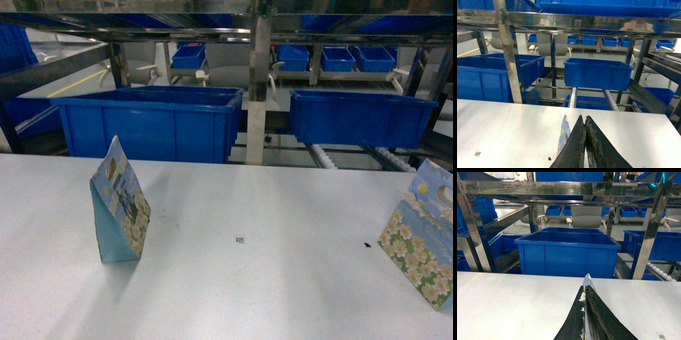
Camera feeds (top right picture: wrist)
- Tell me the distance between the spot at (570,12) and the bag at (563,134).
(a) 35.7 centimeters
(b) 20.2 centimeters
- a
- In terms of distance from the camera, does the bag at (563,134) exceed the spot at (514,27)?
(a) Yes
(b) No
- b
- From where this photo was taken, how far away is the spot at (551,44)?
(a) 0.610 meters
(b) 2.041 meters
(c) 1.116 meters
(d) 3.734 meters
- c
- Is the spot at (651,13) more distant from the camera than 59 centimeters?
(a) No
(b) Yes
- a
